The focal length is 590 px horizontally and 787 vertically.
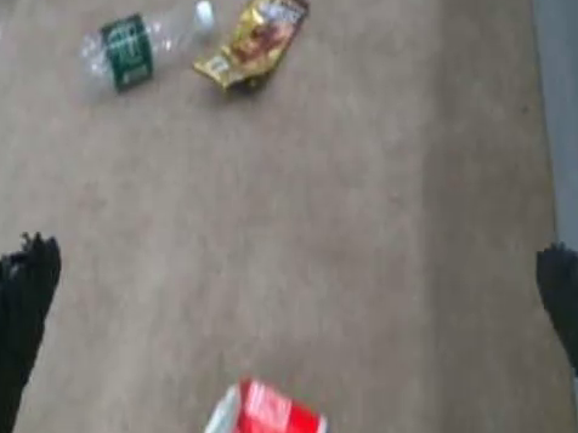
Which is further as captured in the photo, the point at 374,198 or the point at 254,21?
the point at 254,21

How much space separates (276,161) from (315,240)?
104 millimetres

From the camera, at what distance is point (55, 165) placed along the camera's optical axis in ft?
2.36

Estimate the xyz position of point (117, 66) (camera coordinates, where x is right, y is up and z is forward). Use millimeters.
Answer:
(-221, 144, 755)

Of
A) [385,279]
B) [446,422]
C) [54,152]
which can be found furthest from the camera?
[54,152]

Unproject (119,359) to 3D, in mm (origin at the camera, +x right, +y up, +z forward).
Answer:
(-165, -105, 562)

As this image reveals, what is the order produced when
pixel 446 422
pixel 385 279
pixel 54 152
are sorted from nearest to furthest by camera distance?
pixel 446 422 < pixel 385 279 < pixel 54 152

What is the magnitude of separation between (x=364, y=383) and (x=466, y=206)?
0.20 m

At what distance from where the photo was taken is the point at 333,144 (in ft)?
2.31

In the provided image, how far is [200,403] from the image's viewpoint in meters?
0.53

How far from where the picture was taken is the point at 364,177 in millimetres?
671

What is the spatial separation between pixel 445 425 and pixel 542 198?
23.5 cm

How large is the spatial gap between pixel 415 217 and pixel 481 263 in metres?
0.08

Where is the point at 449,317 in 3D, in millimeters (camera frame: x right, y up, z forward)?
(151, -72, 565)

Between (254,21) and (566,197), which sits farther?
(254,21)

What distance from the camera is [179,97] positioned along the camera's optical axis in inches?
30.45

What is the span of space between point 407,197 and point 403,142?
67mm

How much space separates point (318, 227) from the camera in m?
0.64

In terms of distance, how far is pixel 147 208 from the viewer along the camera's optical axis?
67.0 cm

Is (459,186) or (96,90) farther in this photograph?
(96,90)

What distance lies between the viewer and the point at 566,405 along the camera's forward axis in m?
0.51

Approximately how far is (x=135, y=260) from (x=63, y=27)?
15.63 inches

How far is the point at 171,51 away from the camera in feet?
2.65
